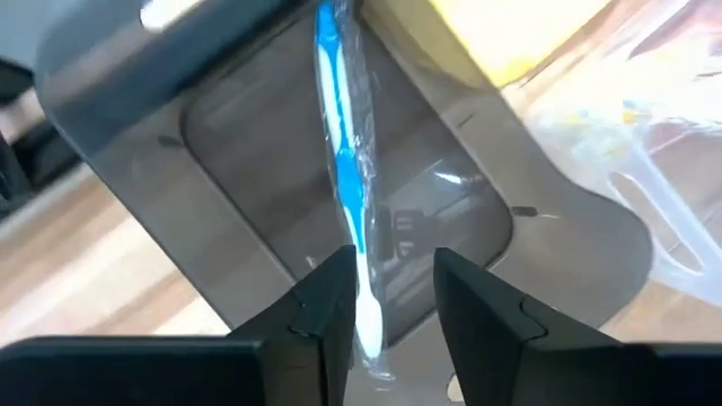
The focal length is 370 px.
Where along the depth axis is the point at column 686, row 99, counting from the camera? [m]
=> 0.121 m
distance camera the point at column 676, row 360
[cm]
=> 3.5 cm
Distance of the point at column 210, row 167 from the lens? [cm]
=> 19.5 cm
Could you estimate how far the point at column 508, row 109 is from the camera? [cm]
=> 20.6 cm
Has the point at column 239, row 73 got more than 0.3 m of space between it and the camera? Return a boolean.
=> false
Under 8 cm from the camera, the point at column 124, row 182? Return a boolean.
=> false
